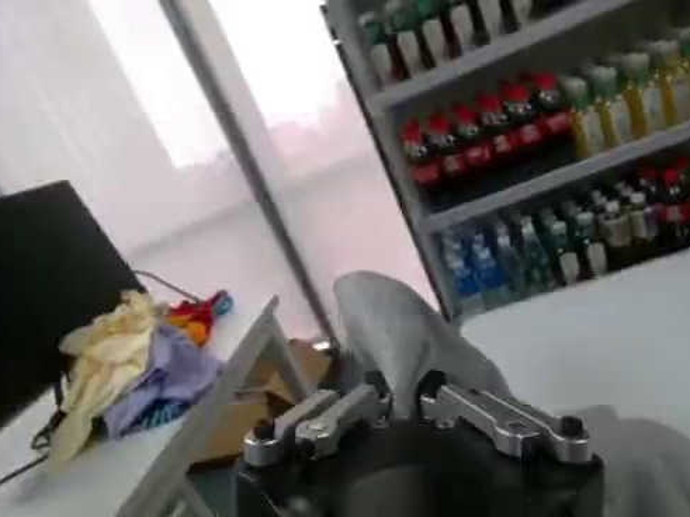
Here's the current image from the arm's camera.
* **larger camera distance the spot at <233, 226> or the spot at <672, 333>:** the spot at <233, 226>
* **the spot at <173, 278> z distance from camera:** 2.27 m
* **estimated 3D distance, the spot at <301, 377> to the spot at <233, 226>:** 1.18 m
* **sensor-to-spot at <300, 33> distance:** 1.75 m
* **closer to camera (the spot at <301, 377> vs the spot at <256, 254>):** the spot at <301, 377>
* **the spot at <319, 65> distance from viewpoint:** 1.78 m
